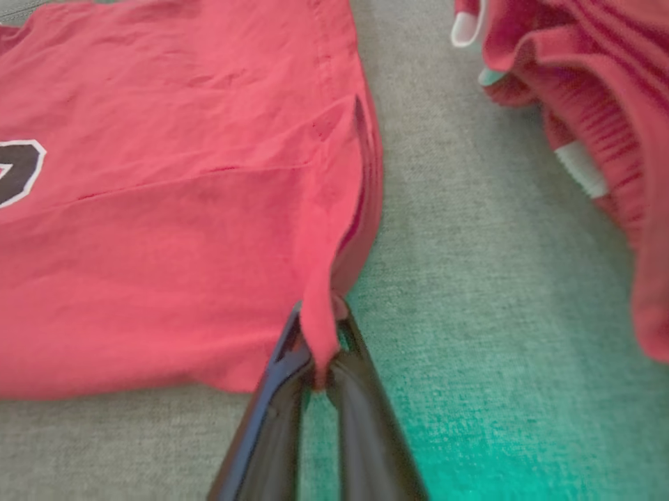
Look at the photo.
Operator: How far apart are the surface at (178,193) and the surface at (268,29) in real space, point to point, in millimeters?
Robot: Roughly 93 mm
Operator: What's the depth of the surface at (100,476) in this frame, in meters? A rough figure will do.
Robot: Roughly 0.09 m
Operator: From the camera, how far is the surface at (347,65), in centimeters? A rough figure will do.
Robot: Roughly 14 cm
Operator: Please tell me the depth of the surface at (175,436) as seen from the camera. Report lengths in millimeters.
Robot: Roughly 94 mm
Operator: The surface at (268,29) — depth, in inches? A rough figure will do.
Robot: Roughly 6 in
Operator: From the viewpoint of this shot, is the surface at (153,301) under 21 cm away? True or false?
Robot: True
